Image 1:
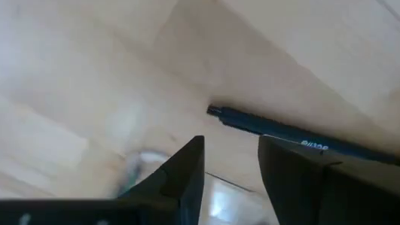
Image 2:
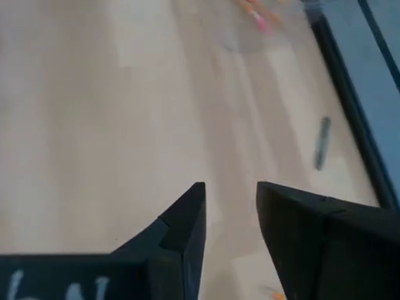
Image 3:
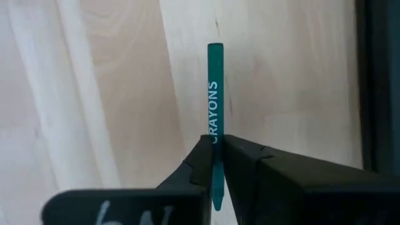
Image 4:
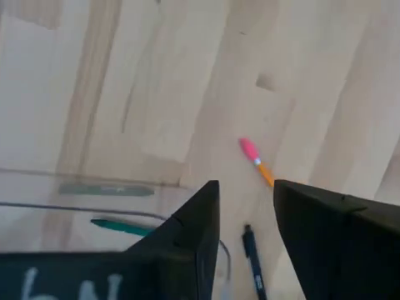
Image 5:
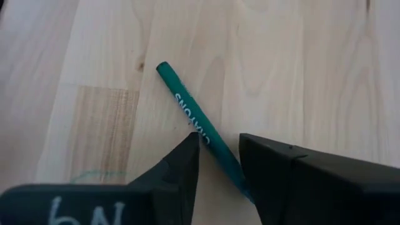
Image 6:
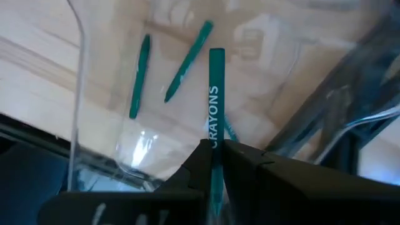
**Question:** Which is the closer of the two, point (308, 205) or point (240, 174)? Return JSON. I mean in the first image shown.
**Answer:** {"answer": "point (308, 205)"}

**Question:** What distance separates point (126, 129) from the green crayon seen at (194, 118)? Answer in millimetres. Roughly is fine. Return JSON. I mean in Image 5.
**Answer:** {"answer_mm": 36}

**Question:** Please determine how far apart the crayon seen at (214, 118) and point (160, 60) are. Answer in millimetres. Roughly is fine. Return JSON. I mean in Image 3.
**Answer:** {"answer_mm": 49}

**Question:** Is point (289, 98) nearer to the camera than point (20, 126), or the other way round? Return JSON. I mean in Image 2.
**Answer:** {"answer": "point (20, 126)"}

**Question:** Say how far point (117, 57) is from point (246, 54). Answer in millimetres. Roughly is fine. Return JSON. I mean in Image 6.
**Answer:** {"answer_mm": 126}

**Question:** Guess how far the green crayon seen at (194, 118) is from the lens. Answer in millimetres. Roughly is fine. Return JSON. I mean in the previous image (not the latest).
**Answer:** {"answer_mm": 102}

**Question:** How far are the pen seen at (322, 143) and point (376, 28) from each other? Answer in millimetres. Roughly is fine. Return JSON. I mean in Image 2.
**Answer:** {"answer_mm": 1849}

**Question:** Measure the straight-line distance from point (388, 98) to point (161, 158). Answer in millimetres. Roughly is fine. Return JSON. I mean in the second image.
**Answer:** {"answer_mm": 1775}

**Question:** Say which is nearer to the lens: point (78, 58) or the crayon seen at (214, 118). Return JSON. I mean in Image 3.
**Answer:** {"answer": "crayon seen at (214, 118)"}

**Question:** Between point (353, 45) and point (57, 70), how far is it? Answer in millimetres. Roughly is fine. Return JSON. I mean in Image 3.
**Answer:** {"answer_mm": 176}

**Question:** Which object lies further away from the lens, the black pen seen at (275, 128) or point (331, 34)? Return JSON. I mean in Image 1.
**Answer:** {"answer": "black pen seen at (275, 128)"}

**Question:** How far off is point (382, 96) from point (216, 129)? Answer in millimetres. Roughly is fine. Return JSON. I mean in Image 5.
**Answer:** {"answer_mm": 88}

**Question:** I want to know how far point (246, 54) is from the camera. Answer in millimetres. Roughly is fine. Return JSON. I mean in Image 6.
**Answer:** {"answer_mm": 193}

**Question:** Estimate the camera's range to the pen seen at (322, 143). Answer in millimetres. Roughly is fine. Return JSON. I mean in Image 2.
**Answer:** {"answer_mm": 404}

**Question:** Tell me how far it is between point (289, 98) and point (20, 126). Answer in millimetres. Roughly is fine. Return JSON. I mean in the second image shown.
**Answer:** {"answer_mm": 375}

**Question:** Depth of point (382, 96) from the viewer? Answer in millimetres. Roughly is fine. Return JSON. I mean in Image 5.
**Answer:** {"answer_mm": 104}

